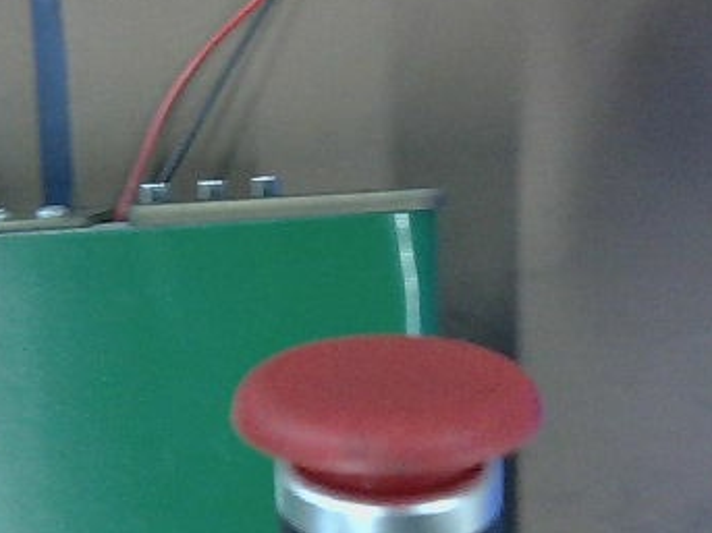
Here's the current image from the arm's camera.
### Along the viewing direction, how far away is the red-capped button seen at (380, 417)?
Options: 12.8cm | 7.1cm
12.8cm

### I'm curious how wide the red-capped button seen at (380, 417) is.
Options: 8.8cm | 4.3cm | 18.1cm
4.3cm

